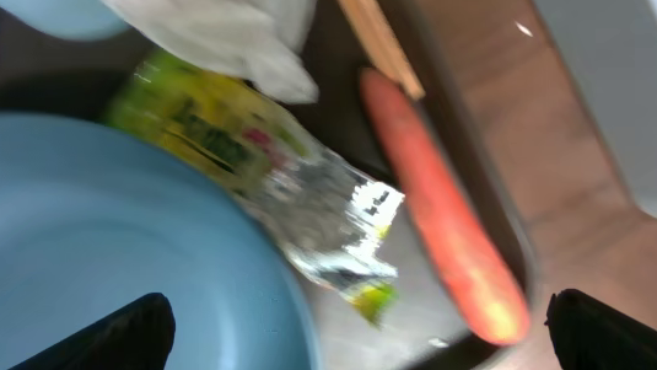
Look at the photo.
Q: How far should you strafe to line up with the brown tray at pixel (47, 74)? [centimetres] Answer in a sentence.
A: The arm's lateral step to align the jaws with the brown tray at pixel (47, 74) is 14 cm left.
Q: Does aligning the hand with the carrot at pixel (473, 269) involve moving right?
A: yes
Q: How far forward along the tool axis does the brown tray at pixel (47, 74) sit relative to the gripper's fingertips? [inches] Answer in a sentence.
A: To be level with the brown tray at pixel (47, 74), the gripper must still advance 4 in.
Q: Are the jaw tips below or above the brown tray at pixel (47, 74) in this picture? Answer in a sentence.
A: The jaw tips appear below the brown tray at pixel (47, 74) in the picture.
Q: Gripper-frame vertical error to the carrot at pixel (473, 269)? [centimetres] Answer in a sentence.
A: The up/down offset of the carrot at pixel (473, 269) from the tool axis, in the gripper frame, is 4 cm down.
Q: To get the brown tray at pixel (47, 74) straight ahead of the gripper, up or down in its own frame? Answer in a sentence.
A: For pointing at the brown tray at pixel (47, 74), the required vertical shift in gripper coordinates is up.
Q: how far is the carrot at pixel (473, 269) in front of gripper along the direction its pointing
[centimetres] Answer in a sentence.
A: The gripper's remaining advance to be level with the carrot at pixel (473, 269) is 6 cm.
